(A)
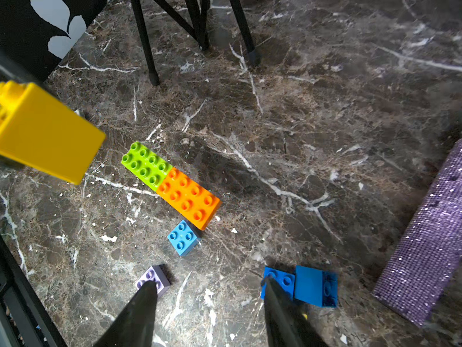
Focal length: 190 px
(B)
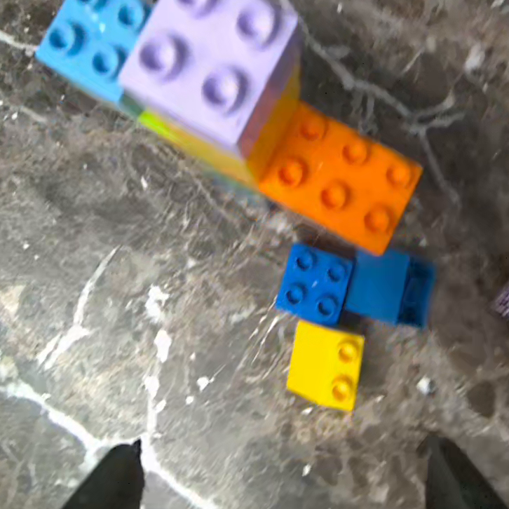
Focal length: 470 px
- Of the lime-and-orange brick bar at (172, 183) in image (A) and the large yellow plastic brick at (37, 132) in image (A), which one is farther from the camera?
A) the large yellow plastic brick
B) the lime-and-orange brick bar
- B) the lime-and-orange brick bar
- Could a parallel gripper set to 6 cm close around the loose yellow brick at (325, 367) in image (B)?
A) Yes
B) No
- A) Yes
